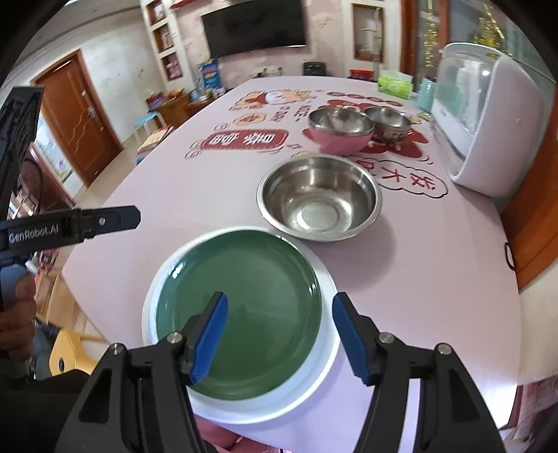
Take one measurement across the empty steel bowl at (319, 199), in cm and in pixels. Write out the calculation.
Actual span: about 14.9 cm
Edge pixels: (257, 190), (381, 205)
Span in pixels = sqrt((381 - 257)^2 + (205 - 190)^2) = 125 px
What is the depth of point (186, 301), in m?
0.20
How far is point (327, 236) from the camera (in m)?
0.21
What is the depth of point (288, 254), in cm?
20.6
